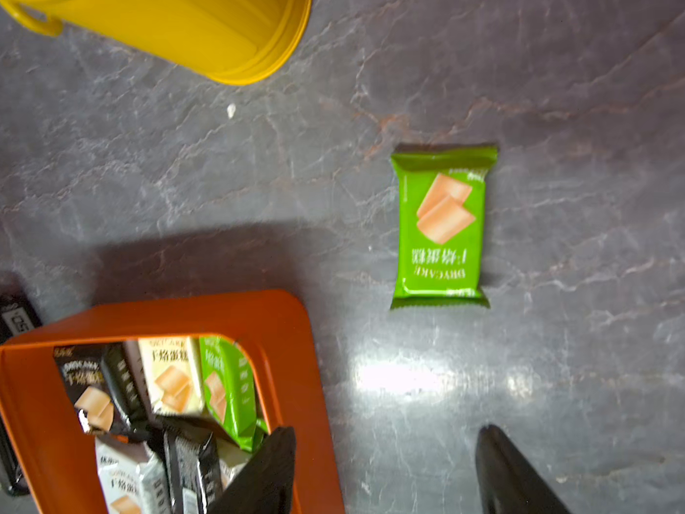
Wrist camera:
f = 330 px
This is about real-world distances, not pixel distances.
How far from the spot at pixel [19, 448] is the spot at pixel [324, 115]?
The direct distance between the spot at pixel [324, 115] and the spot at pixel [19, 448] works out to 27.3 cm.
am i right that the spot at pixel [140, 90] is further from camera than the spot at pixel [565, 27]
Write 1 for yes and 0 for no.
1
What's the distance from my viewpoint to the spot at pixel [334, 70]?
The camera sees the spot at pixel [334, 70] at a depth of 18.2 cm.
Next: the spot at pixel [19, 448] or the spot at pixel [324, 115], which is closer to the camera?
Depth-wise, of the spot at pixel [19, 448] and the spot at pixel [324, 115], the nearer is the spot at pixel [324, 115].
